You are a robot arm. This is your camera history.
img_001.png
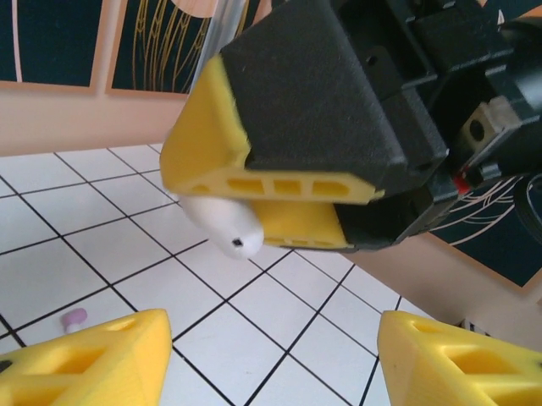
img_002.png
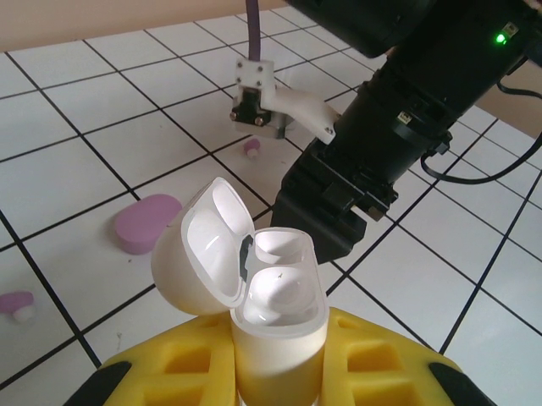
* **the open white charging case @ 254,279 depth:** 7.9 cm
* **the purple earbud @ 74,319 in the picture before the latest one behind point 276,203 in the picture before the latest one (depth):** 16.1 cm
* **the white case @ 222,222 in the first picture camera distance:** 11.2 cm
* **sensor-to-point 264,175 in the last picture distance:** 37.9 cm
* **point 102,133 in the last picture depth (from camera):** 37.2 cm
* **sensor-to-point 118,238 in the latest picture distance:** 27.1 cm
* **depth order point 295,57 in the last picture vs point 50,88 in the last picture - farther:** Point 295,57 in the last picture
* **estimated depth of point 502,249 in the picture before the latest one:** 58.3 cm
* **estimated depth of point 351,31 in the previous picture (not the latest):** 10.3 cm
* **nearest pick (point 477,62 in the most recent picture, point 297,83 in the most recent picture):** Point 477,62 in the most recent picture
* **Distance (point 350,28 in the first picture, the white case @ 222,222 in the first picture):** 7.4 cm
